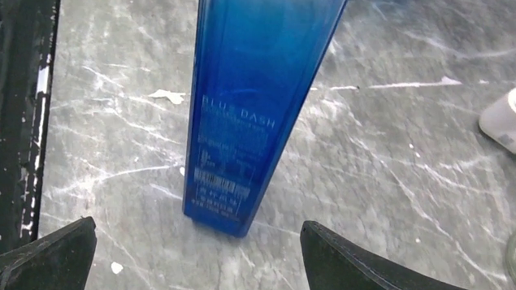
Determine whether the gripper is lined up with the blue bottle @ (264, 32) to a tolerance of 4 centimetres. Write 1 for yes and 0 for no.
0
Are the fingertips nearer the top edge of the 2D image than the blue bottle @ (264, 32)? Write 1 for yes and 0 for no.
0
